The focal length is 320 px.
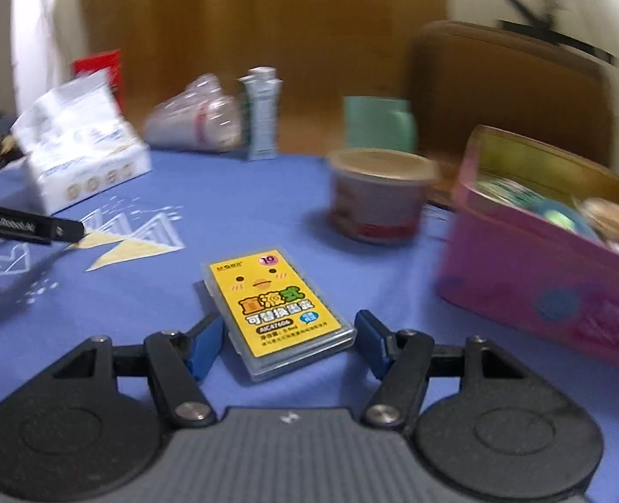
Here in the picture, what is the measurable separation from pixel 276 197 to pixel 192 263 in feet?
0.403

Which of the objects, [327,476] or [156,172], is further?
[156,172]

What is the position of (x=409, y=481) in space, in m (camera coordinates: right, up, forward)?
(0.017, -0.037, 0.039)

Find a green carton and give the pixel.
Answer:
(261, 111)

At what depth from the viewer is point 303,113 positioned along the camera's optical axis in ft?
1.580

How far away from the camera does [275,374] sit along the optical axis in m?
0.133

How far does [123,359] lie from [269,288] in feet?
0.306

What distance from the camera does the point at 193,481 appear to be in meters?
0.038

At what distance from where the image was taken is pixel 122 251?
0.698 ft

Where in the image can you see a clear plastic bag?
[196, 120]

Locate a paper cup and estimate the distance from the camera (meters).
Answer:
(378, 193), 0.218 meters

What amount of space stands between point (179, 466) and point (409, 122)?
0.400 metres

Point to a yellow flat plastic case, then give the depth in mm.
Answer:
(274, 310), 151 mm

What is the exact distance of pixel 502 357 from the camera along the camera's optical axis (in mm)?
75

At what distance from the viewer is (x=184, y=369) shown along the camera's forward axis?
7.1 centimetres

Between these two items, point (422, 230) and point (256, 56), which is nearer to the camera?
point (422, 230)

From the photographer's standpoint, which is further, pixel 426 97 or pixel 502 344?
pixel 426 97

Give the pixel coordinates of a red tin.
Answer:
(97, 68)

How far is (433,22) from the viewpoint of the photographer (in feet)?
1.115

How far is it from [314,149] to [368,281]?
34.5 centimetres

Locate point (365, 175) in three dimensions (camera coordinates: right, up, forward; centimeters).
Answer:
(3.9, 5.2, 21.3)

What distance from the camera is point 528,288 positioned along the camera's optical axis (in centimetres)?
14.1

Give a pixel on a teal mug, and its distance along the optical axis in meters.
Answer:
(378,124), 0.358 meters
